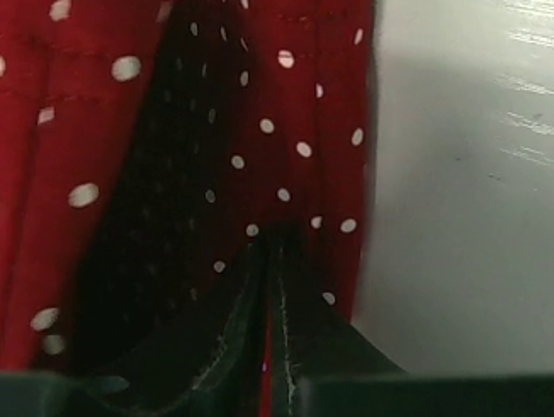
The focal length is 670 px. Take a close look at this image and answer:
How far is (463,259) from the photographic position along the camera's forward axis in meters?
0.117

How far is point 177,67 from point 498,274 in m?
0.079

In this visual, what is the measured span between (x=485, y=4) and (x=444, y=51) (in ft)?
0.035

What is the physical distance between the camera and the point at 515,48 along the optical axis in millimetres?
98

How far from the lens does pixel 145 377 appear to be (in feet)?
0.256

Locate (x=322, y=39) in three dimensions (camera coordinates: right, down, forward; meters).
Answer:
(0.008, -0.029, 0.113)

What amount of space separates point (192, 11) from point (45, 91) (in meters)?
0.061

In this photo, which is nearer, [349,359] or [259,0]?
[349,359]

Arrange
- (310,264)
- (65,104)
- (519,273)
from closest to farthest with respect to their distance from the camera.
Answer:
1. (65,104)
2. (519,273)
3. (310,264)

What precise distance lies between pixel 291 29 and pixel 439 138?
3.1cm

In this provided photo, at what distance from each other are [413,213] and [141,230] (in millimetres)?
75

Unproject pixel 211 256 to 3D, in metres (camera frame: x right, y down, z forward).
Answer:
(-0.015, 0.011, 0.155)

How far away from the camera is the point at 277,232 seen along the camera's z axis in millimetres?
135

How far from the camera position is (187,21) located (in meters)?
0.137

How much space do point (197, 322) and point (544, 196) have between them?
0.055 metres

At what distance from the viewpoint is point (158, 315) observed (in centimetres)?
17.5

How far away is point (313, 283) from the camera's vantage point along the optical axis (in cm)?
11.5

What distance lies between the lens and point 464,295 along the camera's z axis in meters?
0.119

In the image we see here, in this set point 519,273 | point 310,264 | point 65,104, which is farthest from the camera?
point 310,264

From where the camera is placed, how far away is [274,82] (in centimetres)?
12.0

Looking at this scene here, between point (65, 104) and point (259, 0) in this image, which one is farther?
point (259, 0)

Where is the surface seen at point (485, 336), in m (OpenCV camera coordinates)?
(0.037, 0.022, 0.118)

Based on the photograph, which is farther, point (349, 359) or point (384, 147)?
point (384, 147)
